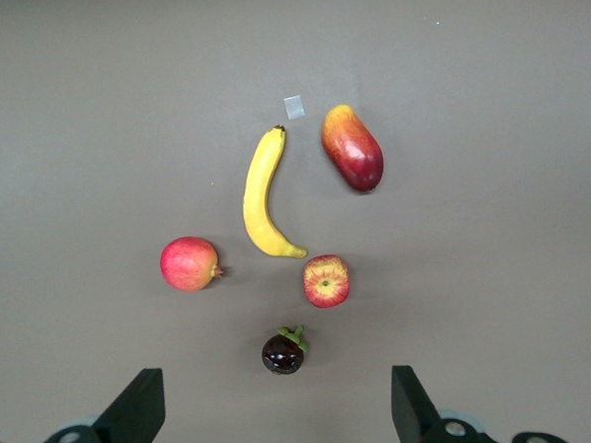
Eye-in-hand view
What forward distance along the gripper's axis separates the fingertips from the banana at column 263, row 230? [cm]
39
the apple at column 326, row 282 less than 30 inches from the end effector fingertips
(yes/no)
yes
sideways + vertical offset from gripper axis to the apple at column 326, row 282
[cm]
right by 4 and down by 4
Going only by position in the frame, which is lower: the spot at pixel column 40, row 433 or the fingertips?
the spot at pixel column 40, row 433
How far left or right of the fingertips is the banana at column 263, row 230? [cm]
left by 5
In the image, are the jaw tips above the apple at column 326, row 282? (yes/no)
no
